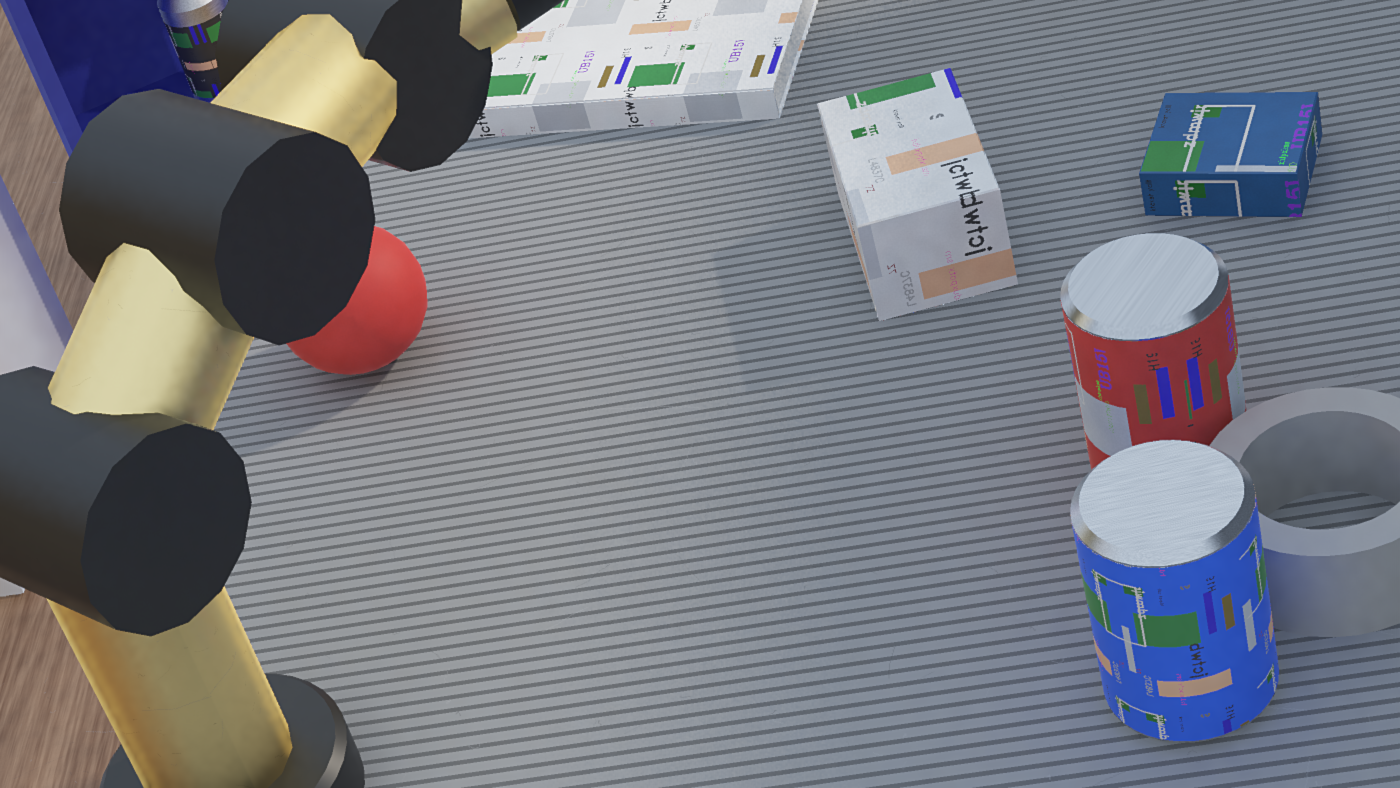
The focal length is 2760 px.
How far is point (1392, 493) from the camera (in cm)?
122.7
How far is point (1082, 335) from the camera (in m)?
1.21
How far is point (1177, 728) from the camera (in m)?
1.14
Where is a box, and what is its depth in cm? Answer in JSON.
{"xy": [1232, 154], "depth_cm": 140.8}
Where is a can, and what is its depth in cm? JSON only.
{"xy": [1176, 590], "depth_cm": 108.9}
